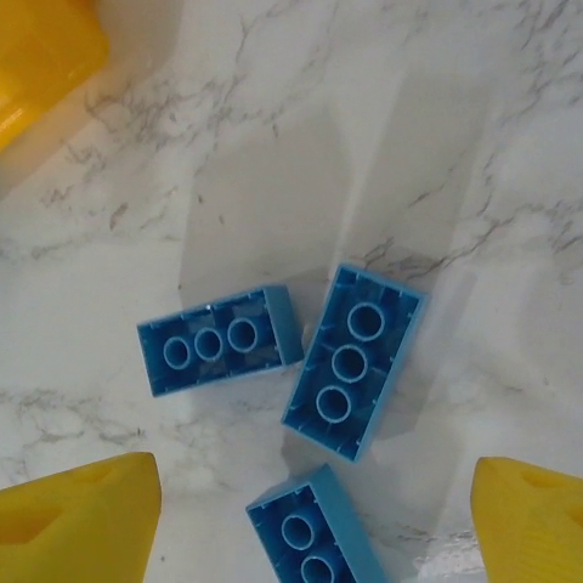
which direction does the blue lego at pixel (x=357, y=351) need to be dragged to reach the blue brick at pixel (x=238, y=334), right or left? Left
The yellow bin at pixel (x=4, y=60) is fixed in place; which horizontal direction should the blue lego at pixel (x=357, y=351) be shifted to reach it? Left
If the gripper travels 17 centimetres the way it's pointing, do its fingertips pass the point level with the blue brick at pixel (x=238, y=334)? Yes or no? Yes
